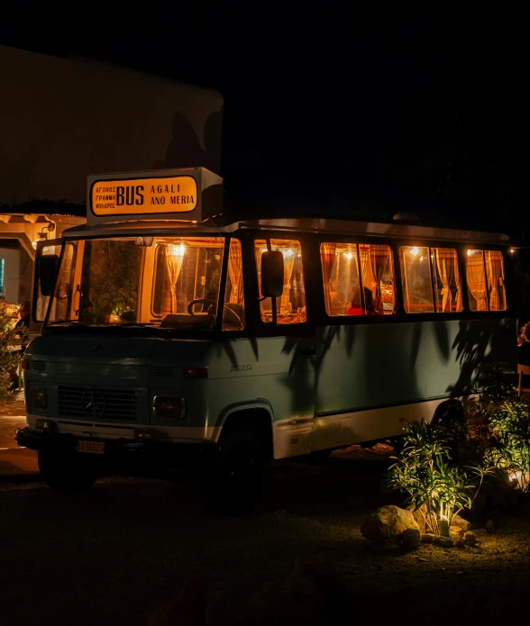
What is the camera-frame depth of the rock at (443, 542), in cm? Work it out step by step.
Edges: (432, 540), (453, 543)
True span across the line of sight ≈ 15.8 cm
Apparent span = √((453 - 432)² + (543 - 540)²) = 21 px
Focal length ≈ 1040 px
Depth = focal length × true span / apparent span = 1040 × 15.8 / 21 = 782.5 cm
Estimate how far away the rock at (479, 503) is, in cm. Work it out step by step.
Edges: (484, 491), (475, 516)
True span across the line of sight ≈ 22.0 cm
Apparent span = √((484 - 475)² + (516 - 491)²) = 27 px
Depth = focal length × true span / apparent span = 1040 × 22.0 / 27 = 847.4 cm
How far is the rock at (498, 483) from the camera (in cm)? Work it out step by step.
Edges: (480, 487), (513, 487)
True span across the line of sight ≈ 29.1 cm
Apparent span = 513 - 480 = 33 px
Depth = focal length × true span / apparent span = 1040 × 29.1 / 33 = 917.1 cm
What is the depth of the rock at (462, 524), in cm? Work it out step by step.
Edges: (452, 520), (471, 528)
True span across the line of sight ≈ 16.5 cm
Apparent span = √((471 - 452)² + (528 - 520)²) = 21 px
Depth = focal length × true span / apparent span = 1040 × 16.5 / 21 = 817.1 cm
